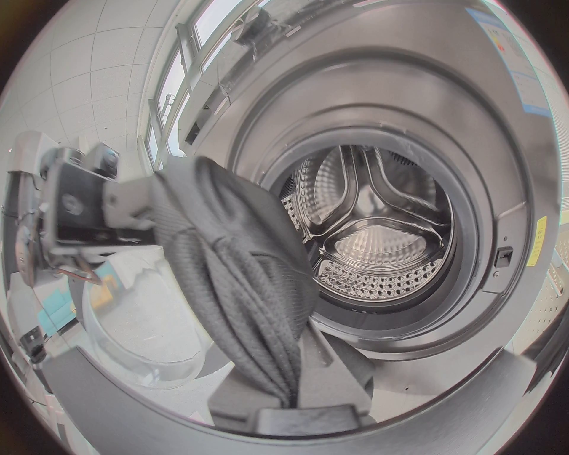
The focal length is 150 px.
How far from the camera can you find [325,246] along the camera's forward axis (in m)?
0.559

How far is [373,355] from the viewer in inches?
8.62

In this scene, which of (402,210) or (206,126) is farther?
(402,210)

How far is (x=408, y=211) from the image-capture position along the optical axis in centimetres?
35.2

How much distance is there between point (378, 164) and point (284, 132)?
0.314m

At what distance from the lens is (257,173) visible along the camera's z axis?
21.3cm

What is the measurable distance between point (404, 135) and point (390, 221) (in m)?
0.363

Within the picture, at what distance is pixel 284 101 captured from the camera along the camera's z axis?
143 millimetres

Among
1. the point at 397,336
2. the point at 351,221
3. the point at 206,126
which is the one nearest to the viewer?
the point at 397,336

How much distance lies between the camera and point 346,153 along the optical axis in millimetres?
397

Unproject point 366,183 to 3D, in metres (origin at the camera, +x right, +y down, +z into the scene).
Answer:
(0.224, -0.122, 0.385)

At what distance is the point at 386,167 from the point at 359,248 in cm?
25.8

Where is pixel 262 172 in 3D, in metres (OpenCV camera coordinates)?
(-0.031, -0.077, 0.206)

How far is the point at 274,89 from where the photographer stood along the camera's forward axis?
138 mm

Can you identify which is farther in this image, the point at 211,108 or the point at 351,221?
the point at 351,221

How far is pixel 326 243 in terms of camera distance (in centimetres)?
55.5

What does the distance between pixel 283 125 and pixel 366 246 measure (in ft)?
1.414

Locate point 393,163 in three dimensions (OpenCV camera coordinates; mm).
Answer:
(277, -164, 324)

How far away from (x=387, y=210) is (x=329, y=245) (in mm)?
238

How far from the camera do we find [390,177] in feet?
1.119

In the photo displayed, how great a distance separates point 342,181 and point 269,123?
0.331 meters

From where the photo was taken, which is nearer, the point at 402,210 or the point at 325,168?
the point at 402,210

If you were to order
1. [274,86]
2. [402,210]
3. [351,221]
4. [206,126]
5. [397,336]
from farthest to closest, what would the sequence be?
1. [351,221]
2. [402,210]
3. [206,126]
4. [397,336]
5. [274,86]
